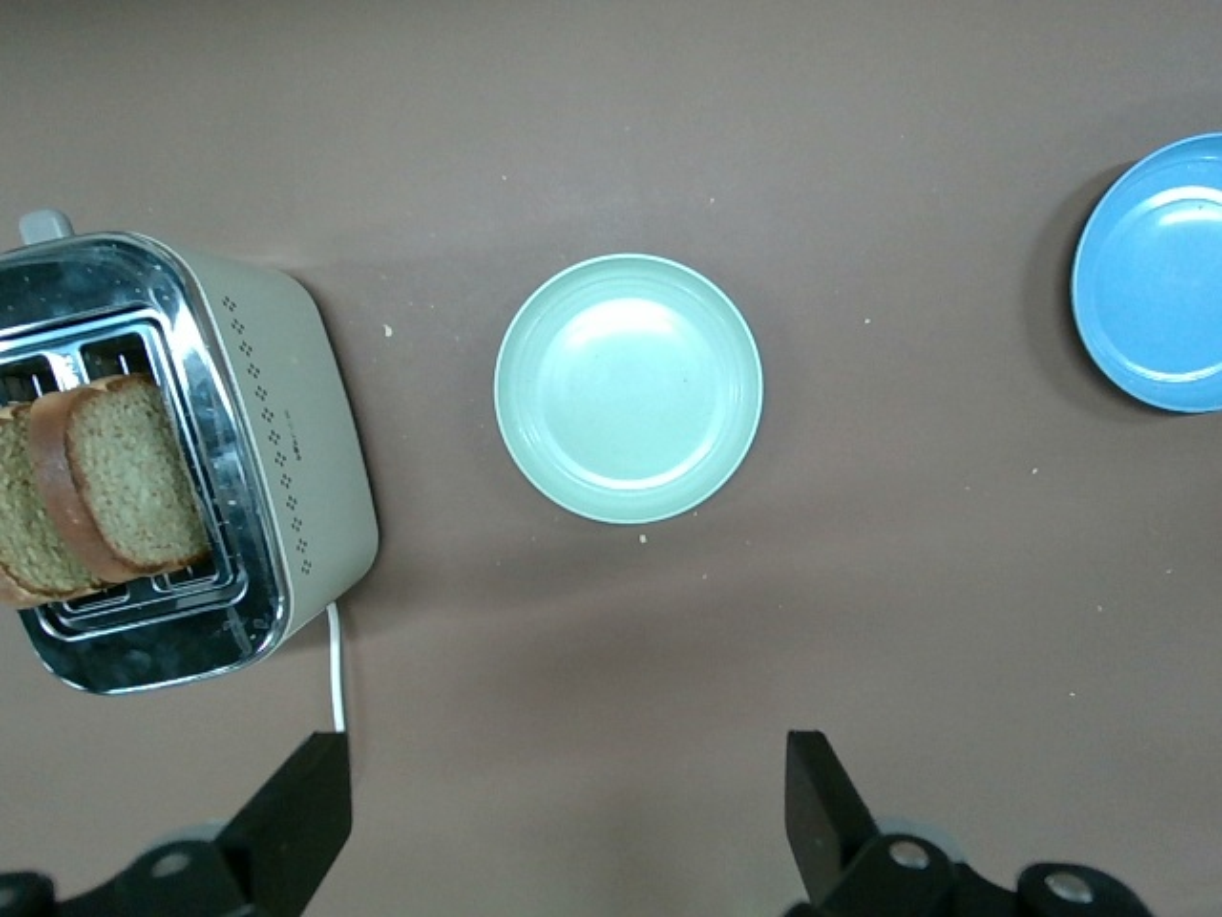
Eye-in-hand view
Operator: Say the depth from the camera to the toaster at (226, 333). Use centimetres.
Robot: From the lens, the toaster at (226, 333) is about 40 cm away.
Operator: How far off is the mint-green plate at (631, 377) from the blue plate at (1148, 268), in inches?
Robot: In the real scene, the blue plate at (1148, 268) and the mint-green plate at (631, 377) are separated by 15 in, point to point.
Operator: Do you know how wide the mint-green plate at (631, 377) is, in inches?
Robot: In reality, the mint-green plate at (631, 377) is 8 in wide.
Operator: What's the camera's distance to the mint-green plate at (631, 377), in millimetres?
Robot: In camera coordinates, the mint-green plate at (631, 377) has a depth of 560 mm.
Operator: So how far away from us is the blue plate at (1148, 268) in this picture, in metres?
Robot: Seen from the camera, the blue plate at (1148, 268) lies at a depth of 0.54 m.
